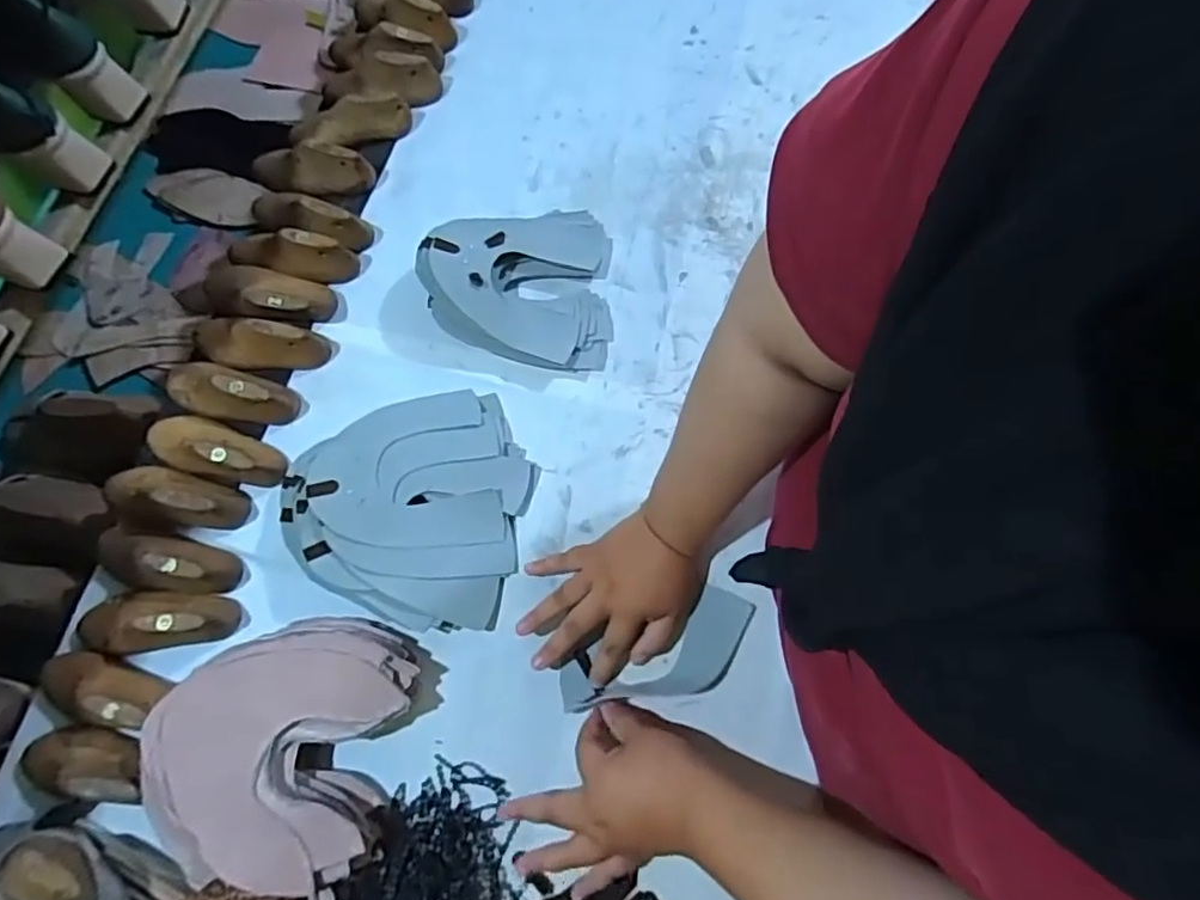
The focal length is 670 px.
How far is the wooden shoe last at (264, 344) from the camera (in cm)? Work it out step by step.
Edge pixels: (194, 342), (335, 349)
Physical span ≈ 14.3 cm
Span in pixels = √((335 − 194)² + (349 − 342)²) = 141 px
Distance = focal length × physical span ÷ span in pixels = 670 × 14.3 ÷ 141 = 68.0 cm
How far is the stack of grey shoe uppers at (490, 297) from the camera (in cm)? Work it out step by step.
Edge pixels: (415, 271), (608, 271)
Physical span ≈ 19.6 cm
Span in pixels = 608 − 415 = 193 px
Distance = focal length × physical span ÷ span in pixels = 670 × 19.6 ÷ 193 = 68.0 cm
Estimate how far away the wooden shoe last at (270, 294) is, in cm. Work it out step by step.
Edge pixels: (203, 286), (338, 296)
Physical span ≈ 14.1 cm
Span in pixels = √((338 − 203)² + (296 − 286)²) = 135 px
Distance = focal length × physical span ÷ span in pixels = 670 × 14.1 ÷ 135 = 70.0 cm
